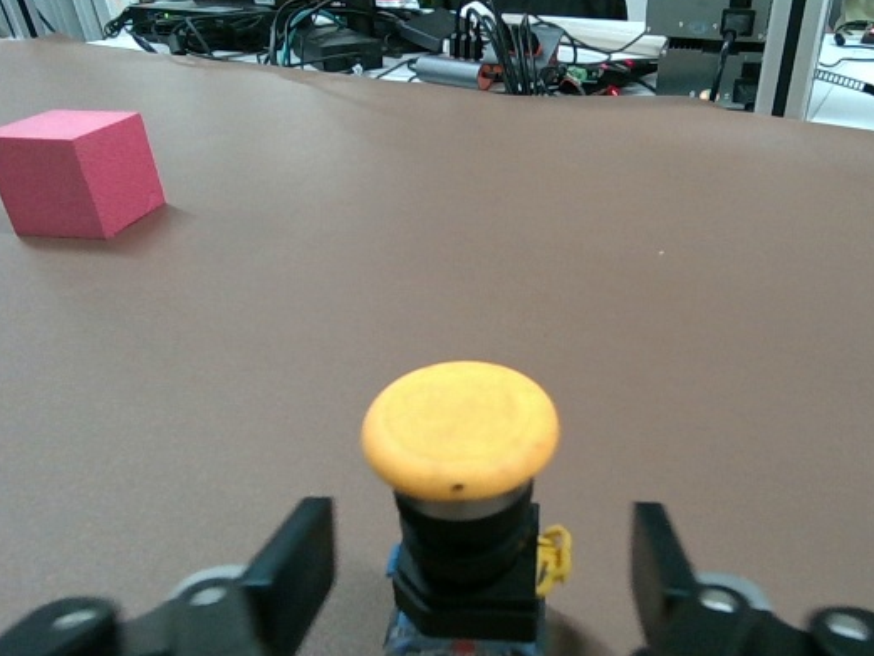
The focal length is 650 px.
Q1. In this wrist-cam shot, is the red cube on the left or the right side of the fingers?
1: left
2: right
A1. 1: left

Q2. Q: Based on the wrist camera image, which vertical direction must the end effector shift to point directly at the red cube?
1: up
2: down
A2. 1: up

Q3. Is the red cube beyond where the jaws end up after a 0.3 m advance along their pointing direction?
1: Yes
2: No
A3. 2: No

